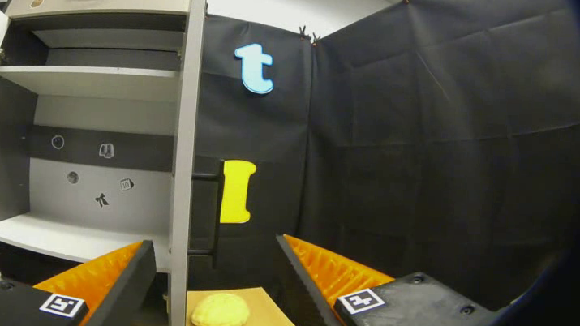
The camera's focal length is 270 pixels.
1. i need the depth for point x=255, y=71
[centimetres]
~116.0 centimeters
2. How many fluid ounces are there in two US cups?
Two US cups hold 16 US fluid ounces.
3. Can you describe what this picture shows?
Two orange-and-black gripper fingers reach toward a rounded yellow object, with a pale shelving unit on the left and black sheeting behind that has a blue letter "t" and a yellow letter-like shape in front of it.
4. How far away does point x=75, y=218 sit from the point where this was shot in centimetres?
~58.4 centimeters
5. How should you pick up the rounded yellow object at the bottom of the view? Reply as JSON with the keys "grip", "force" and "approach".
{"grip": "close both fingers evenly around its sides", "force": "start gently and tighten only if it slips, as it may be soft", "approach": "line up with its middle and move in slowly"}
